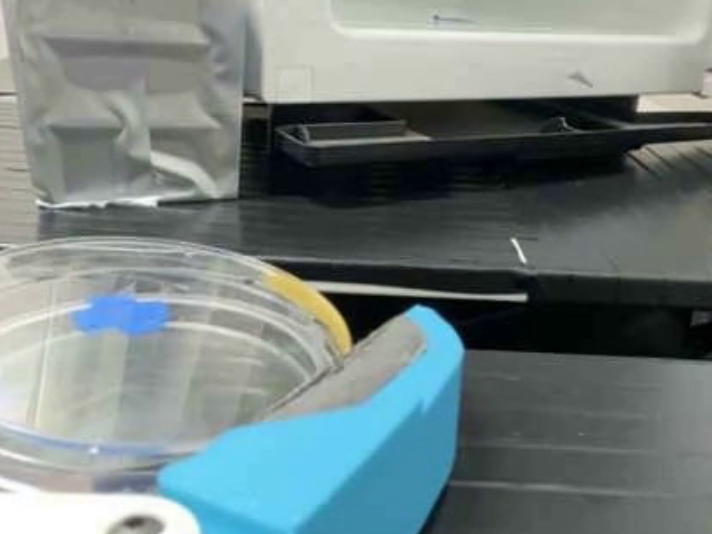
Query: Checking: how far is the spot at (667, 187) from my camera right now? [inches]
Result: ~15.9 in
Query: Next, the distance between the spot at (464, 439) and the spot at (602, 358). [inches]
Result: ~2.4 in
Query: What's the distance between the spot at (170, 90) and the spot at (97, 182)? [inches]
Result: ~2.0 in
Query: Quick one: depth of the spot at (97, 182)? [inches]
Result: ~13.2 in
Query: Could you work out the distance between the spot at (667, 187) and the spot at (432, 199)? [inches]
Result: ~5.4 in
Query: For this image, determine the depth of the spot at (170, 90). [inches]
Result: ~12.9 in
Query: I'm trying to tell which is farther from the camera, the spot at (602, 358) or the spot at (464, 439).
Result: the spot at (602, 358)
